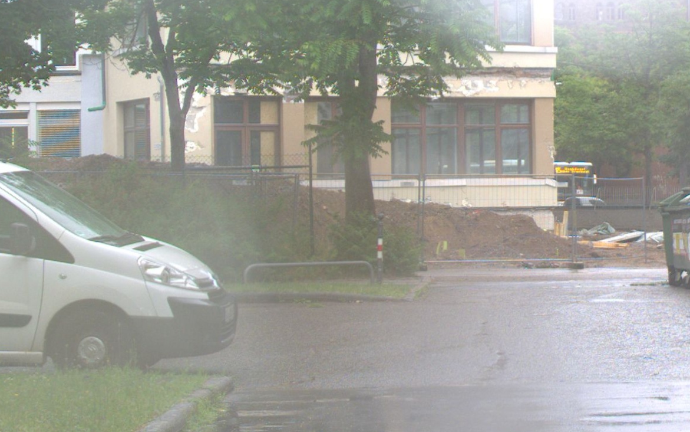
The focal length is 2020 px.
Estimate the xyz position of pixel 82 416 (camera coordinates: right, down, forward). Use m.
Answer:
(-1.65, 1.25, 12.77)

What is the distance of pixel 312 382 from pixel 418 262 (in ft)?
58.2

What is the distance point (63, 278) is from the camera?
52.4 ft

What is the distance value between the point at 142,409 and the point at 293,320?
961 centimetres

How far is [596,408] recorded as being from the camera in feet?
45.6

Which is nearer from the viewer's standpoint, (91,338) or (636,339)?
(91,338)

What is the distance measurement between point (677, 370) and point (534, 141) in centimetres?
4857

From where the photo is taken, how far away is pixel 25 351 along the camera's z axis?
16.0 meters

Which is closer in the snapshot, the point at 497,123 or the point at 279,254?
the point at 279,254

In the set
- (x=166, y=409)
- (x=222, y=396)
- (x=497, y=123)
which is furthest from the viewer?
(x=497, y=123)

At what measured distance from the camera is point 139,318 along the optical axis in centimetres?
1624

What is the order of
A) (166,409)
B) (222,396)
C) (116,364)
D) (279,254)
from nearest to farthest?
(166,409) < (222,396) < (116,364) < (279,254)

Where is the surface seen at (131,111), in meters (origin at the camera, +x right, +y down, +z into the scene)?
(-6.83, -3.31, 64.64)

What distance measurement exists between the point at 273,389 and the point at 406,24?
634 inches

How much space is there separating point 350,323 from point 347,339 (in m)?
1.82

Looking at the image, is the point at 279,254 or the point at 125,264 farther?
the point at 279,254

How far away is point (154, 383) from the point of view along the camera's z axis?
47.4 feet

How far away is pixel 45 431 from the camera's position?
11.9m

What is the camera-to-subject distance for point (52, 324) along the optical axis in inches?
631

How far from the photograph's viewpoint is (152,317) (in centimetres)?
1592

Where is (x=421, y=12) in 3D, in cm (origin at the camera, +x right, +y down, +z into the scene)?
(128, -342, 3417)

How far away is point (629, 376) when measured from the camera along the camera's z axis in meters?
16.0

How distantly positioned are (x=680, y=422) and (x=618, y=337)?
6.92 metres
